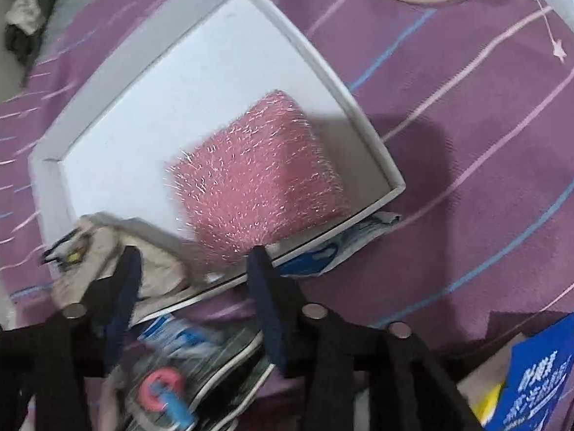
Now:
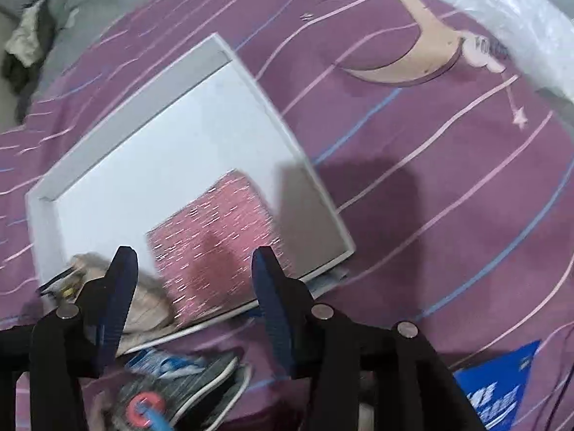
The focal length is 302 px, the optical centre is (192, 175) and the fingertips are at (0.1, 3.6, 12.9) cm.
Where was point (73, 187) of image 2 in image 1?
[79, 144]
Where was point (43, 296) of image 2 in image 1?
[49, 263]
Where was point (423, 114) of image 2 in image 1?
[461, 36]
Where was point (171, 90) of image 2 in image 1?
[177, 24]
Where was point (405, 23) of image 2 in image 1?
out of view
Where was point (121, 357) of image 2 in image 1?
[135, 327]
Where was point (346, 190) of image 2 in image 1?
[386, 120]
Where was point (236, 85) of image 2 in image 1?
[251, 11]
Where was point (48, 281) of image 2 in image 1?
[54, 244]
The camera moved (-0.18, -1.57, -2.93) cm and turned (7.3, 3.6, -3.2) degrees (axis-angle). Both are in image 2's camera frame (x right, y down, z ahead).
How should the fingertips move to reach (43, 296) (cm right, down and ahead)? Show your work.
Same point in image 1: (49, 263)
Lens distortion: too large to triangulate
Depth ≈ 26.1 cm
Right of the camera ≈ -15.1 cm
Down from the camera ≈ 12.2 cm
From the fingertips = (right, down, depth) - fingertips = (-15.1, 12.2, 26.1) - (0.1, 3.6, 12.9) = (-15.2, 8.6, 13.2) cm
Between the fingers? no
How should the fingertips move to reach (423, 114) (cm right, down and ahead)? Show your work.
Same point in image 1: (461, 36)
Lens distortion: too large to triangulate
Depth ≈ 14.8 cm
Right of the camera ≈ 14.7 cm
Down from the camera ≈ -3.9 cm
From the fingertips = (right, down, depth) - fingertips = (14.7, -3.9, 14.8) - (0.1, 3.6, 12.9) = (14.6, -7.5, 1.9) cm
Between the fingers? no
